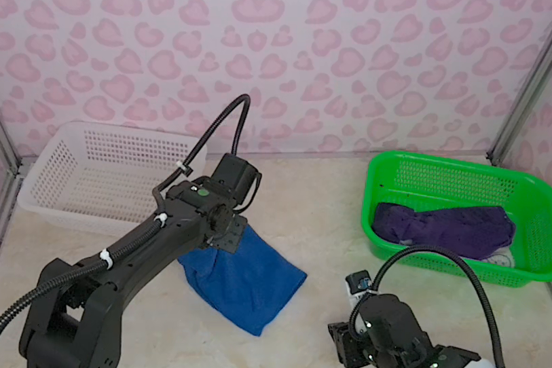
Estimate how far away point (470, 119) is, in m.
1.187
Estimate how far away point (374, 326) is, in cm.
68.0
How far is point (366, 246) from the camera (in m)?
1.057
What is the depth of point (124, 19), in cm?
99.6
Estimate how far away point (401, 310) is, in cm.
67.3
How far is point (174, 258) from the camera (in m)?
0.627
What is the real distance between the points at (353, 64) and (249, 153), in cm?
32.8
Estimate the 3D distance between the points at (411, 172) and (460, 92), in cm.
21.4
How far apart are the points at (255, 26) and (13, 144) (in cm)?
65.4
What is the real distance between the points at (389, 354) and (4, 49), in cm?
92.0
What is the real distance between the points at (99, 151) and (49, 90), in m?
0.171
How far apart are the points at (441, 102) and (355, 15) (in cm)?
31.3
